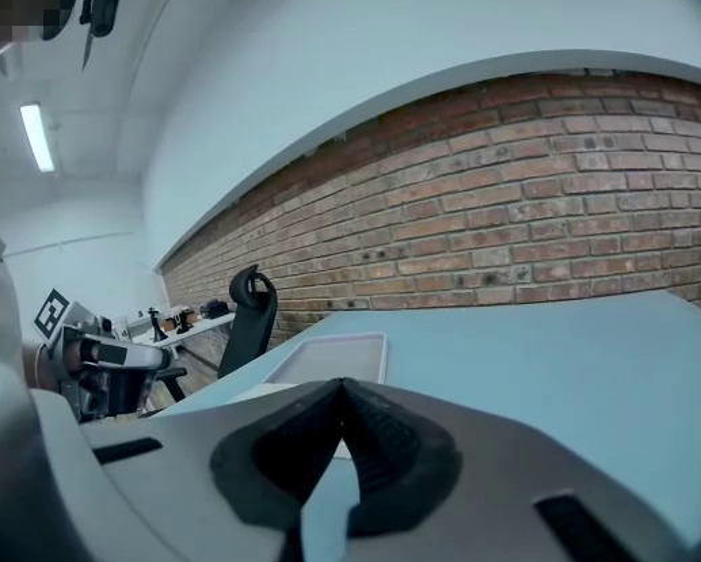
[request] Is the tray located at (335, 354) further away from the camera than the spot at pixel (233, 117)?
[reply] no
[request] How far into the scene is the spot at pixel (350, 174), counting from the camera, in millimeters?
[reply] approximately 717 mm
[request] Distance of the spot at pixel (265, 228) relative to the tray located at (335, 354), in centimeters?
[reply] approximately 82.9 cm
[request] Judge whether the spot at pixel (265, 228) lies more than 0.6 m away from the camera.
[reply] yes
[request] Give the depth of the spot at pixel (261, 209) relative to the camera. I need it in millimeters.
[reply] approximately 1006 mm
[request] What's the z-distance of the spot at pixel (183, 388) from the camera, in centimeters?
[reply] approximately 160.3 cm
